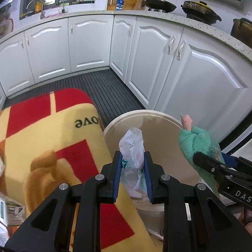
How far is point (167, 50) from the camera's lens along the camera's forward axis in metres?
0.524

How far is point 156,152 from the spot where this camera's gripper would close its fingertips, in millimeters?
339

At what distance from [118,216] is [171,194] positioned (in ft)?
0.340

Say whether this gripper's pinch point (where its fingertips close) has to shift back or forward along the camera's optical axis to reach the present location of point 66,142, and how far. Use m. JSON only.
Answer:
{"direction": "forward", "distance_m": 0.045}

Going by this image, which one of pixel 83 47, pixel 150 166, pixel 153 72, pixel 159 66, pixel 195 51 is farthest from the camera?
pixel 83 47

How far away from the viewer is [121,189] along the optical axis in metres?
0.148

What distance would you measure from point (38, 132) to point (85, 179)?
0.125 m

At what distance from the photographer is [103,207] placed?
12.5 centimetres

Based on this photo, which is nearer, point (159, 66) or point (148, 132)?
point (148, 132)

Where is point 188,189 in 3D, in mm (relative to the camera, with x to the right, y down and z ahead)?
(41, 43, 64)

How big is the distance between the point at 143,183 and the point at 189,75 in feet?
1.790

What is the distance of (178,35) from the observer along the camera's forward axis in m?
0.418

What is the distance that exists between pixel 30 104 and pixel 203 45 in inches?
24.72

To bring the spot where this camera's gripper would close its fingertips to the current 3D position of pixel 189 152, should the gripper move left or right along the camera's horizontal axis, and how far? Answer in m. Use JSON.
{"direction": "right", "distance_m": 0.087}

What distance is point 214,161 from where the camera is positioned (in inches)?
4.46

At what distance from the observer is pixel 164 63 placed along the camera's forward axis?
1.909ft

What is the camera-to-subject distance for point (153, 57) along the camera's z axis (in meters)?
0.642

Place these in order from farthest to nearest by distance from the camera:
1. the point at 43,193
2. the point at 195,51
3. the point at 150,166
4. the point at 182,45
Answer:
1. the point at 182,45
2. the point at 195,51
3. the point at 43,193
4. the point at 150,166

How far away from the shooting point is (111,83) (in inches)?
46.49

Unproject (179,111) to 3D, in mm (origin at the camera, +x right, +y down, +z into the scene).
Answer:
(296, -77, 610)

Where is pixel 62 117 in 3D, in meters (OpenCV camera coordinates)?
(-0.120, -0.016, 0.203)

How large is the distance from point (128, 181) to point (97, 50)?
4.519 feet

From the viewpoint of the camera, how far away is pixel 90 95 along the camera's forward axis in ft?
3.401

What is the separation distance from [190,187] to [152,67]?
763 mm

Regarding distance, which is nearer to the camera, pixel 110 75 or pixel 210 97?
pixel 210 97

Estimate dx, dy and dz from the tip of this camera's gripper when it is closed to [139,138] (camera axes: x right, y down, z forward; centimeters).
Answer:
(0.7, -2.3, -1.7)
